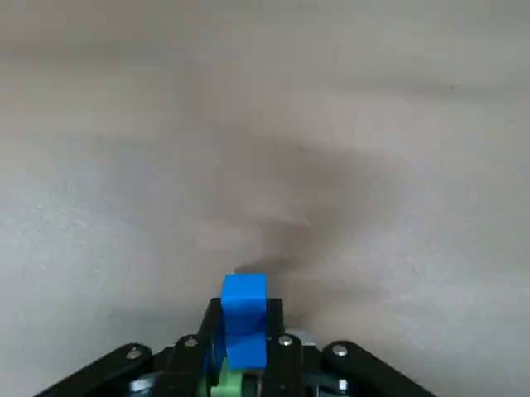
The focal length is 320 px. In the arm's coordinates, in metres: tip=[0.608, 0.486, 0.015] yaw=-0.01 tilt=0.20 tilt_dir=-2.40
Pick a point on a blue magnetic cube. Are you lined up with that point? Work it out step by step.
Blue magnetic cube: pixel (243, 295)
Going straight down, the gripper lands at: (248, 312)
Error right in the picture ≈ 0.002 m
Error up in the picture ≈ 0.019 m
Picture right, in the arm's axes = (cos(yaw), sin(yaw)) = (cos(-0.01), sin(-0.01)) = (1.000, -0.010)
Picture up, in the arm's axes = (-sin(yaw), cos(yaw)) = (0.010, 1.000)
Move = error right × picture right + error up × picture up = 0.002 × (1.000, -0.010) + 0.019 × (0.010, 1.000) = (0.002, 0.019) m
Goal = tip + move = (0.608, 0.486) + (0.002, 0.019) = (0.610, 0.505) m
Distance to move = √(0.002² + 0.019²) = 0.019 m
Lined up (within 0.02 m)? 0.019 < 0.02, so yes
